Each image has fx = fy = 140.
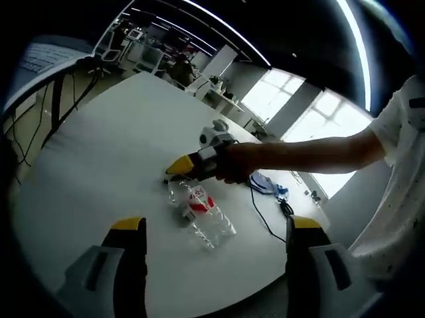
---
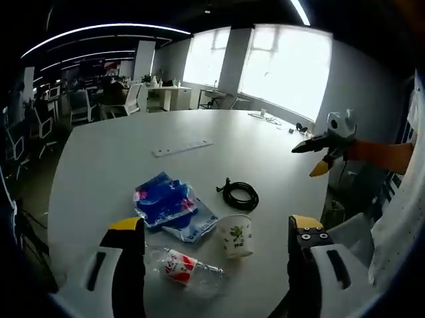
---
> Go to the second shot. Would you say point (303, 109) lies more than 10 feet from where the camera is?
no
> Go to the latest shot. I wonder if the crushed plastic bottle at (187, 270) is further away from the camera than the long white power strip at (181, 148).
no
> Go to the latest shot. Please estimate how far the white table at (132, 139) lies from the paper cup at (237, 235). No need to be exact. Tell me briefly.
Somewhere around 2 feet.
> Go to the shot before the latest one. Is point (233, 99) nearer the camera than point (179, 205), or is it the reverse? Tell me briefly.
The nearer one is point (179, 205).
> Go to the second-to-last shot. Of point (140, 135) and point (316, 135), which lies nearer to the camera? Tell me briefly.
That would be point (140, 135).
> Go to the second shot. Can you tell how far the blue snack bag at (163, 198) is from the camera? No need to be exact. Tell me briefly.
1 foot or so.
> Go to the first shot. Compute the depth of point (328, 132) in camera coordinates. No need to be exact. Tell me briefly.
It's 7 feet away.
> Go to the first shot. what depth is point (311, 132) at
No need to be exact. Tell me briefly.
I'd estimate 8 feet.
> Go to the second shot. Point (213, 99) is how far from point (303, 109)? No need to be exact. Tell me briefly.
Roughly 6 feet in a straight line.
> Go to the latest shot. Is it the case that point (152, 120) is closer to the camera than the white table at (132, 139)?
no
